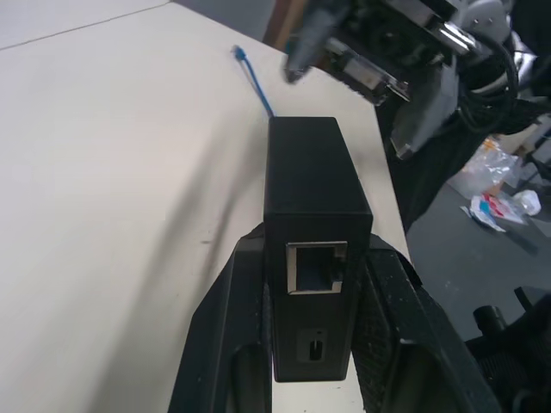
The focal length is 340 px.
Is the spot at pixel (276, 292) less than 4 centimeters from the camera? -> nope
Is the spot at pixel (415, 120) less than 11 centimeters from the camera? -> nope
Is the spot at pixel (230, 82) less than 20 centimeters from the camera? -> nope
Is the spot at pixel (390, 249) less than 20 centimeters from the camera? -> yep
